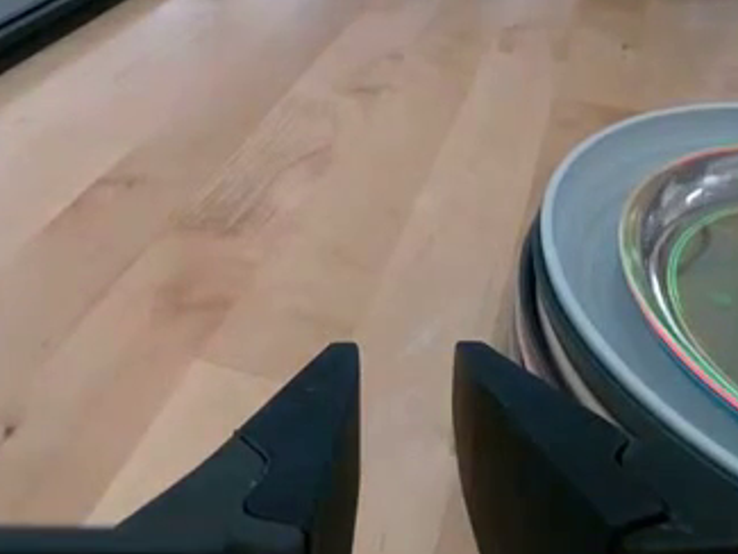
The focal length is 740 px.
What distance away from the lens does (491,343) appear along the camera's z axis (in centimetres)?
26.8

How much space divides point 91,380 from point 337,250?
0.360 ft

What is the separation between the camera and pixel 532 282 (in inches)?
8.47

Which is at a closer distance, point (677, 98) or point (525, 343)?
point (525, 343)

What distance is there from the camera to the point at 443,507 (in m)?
0.215

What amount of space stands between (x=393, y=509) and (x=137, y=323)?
11.5 cm

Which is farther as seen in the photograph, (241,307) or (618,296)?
(241,307)

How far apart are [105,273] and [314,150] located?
0.126 meters

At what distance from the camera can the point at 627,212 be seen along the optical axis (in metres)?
0.239

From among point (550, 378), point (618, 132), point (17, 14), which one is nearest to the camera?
point (550, 378)

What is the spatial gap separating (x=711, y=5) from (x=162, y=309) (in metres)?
0.483

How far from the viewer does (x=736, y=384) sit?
0.635 feet

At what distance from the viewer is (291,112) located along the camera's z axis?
1.281 ft

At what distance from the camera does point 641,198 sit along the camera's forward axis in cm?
24.9

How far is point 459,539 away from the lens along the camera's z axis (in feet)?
0.682

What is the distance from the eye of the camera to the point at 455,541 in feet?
0.679

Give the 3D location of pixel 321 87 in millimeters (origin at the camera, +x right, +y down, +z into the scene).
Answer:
(-27, -108, 416)

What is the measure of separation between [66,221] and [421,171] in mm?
162

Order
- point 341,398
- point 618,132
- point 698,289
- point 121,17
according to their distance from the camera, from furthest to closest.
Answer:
point 121,17, point 618,132, point 698,289, point 341,398

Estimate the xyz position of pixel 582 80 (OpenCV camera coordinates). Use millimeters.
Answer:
(127, -117, 440)

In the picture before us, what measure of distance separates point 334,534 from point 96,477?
163 millimetres

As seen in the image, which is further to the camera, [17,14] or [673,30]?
[673,30]

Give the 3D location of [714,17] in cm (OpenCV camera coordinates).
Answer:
(24.8, -18.7, 53.2)
